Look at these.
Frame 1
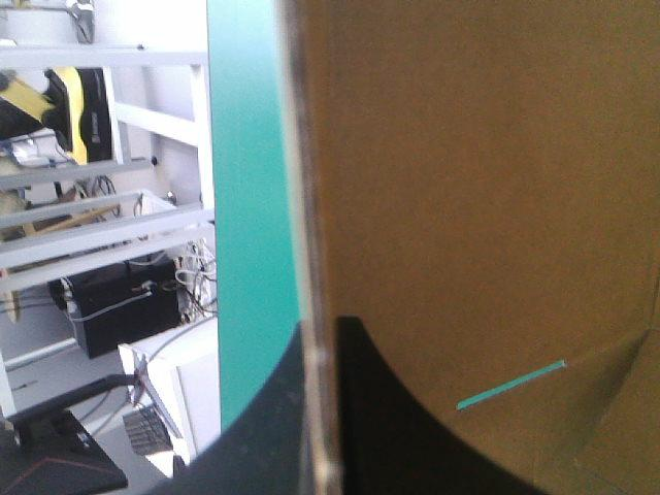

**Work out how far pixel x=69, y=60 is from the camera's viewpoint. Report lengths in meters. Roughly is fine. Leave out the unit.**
1.5

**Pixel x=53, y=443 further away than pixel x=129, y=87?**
nope

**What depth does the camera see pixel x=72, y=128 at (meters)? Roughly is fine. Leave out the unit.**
2.3

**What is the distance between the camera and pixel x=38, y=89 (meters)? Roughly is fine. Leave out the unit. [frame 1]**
2.4

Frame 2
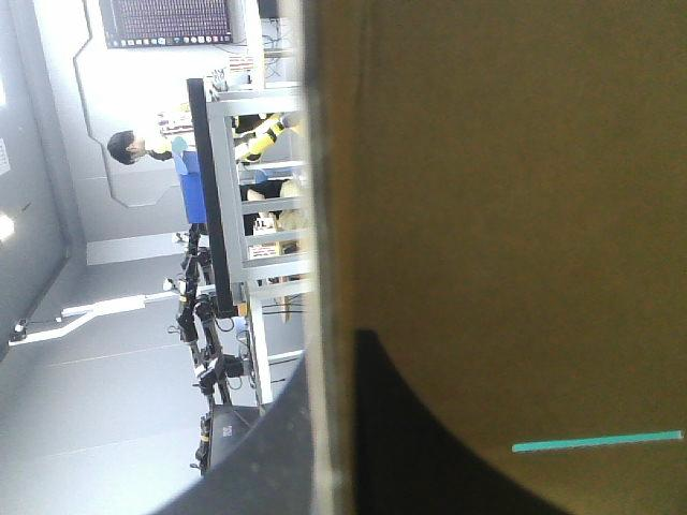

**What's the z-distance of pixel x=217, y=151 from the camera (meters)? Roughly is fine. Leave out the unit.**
1.8

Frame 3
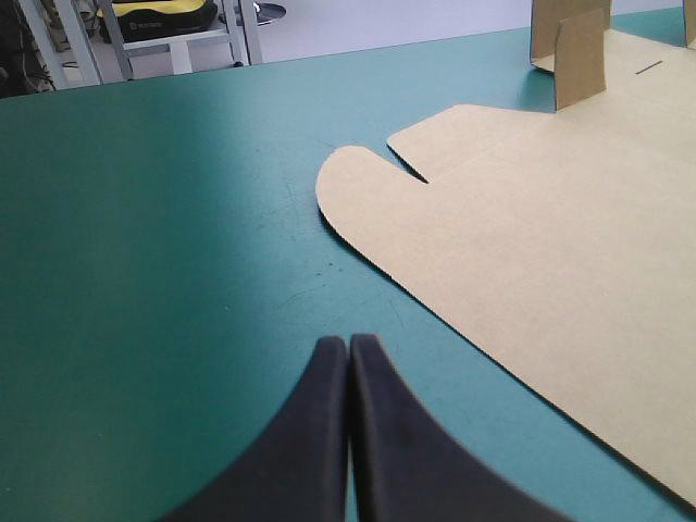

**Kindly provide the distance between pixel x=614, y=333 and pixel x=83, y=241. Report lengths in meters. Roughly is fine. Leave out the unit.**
0.4

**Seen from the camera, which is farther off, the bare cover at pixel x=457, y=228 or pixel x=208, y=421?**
bare cover at pixel x=457, y=228

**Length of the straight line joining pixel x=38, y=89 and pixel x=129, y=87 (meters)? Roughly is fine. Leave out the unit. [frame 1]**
0.4

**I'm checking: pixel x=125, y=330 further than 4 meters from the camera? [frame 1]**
nope

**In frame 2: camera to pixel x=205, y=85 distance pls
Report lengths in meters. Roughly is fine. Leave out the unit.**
1.8

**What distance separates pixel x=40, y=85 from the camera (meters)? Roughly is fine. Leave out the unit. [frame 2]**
4.8

